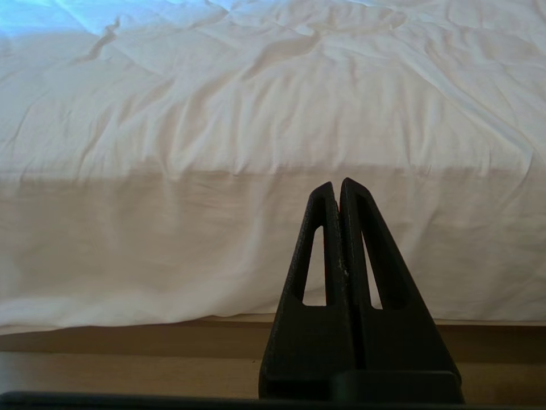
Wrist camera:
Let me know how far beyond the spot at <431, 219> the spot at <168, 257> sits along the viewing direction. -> Roughly 75 millimeters
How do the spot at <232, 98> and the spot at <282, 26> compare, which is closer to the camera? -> The spot at <232, 98>
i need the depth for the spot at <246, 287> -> Roughly 426 millimeters
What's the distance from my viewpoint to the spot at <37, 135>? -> Roughly 399 millimeters
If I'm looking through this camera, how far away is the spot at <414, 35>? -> Roughly 495 millimeters
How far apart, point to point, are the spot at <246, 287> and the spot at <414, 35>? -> Roughly 400 millimeters
